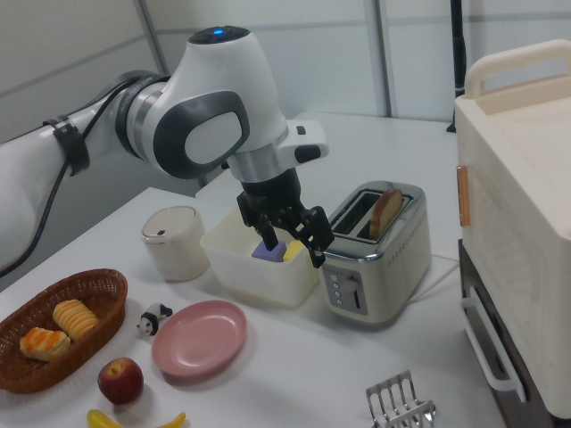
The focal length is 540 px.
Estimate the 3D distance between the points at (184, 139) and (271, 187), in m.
0.16
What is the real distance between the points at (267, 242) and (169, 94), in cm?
31.6
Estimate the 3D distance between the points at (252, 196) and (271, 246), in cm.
14.7
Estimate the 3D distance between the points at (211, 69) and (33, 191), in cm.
21.9
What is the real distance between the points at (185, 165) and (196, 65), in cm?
10.7
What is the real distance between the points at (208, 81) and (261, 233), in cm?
29.4
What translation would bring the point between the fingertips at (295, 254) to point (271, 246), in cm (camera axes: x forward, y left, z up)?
2.2, 3.7, 1.1
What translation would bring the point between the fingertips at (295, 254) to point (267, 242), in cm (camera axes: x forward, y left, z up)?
1.2, 4.3, 1.7
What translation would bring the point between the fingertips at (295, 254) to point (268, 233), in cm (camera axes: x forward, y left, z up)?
0.8, 4.2, 3.2
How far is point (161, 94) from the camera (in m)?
0.58
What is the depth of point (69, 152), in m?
0.61
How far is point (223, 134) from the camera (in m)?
0.58
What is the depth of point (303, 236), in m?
0.74
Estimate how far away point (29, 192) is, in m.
0.52
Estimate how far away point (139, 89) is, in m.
0.61
